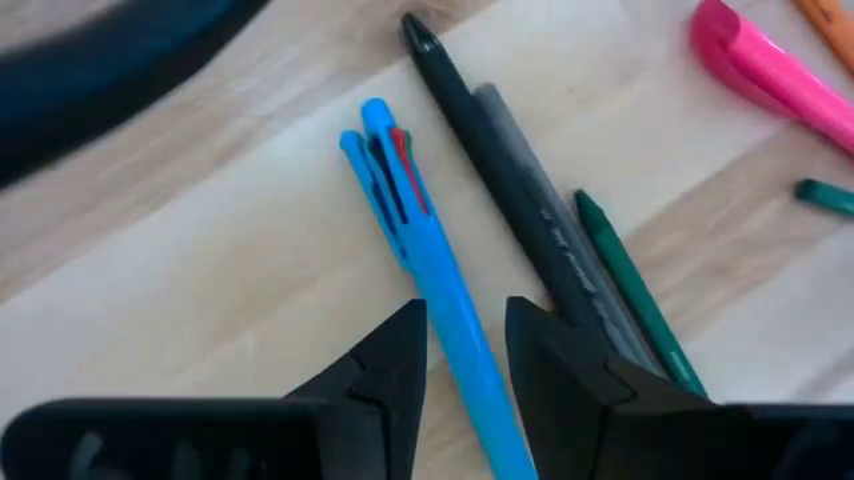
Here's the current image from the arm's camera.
Am I, at my fingertips, closer than 10 cm to the grey pen seen at (539, 172)?
Answer:
Yes.
